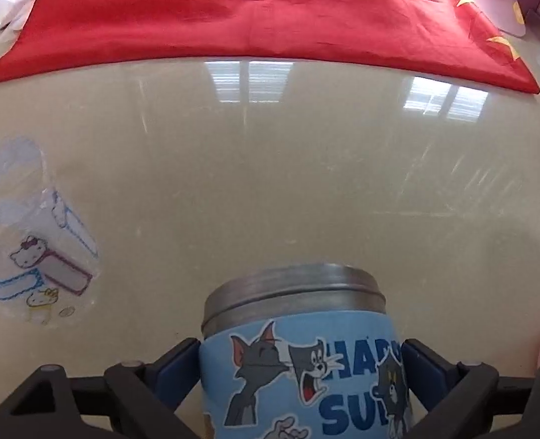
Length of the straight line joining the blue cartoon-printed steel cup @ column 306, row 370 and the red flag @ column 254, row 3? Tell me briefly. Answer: approx 40.9 centimeters
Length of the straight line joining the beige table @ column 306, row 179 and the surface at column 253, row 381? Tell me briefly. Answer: approx 17.0 centimeters
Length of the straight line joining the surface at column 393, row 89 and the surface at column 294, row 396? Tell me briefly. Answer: approx 30.3 centimeters
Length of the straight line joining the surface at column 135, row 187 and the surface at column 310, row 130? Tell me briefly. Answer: approx 13.5 centimeters
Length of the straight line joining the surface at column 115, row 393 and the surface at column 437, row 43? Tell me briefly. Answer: approx 46.0 centimeters
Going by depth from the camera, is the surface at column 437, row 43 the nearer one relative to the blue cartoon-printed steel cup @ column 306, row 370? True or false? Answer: False
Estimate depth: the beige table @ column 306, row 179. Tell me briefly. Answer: 25.5 centimeters.
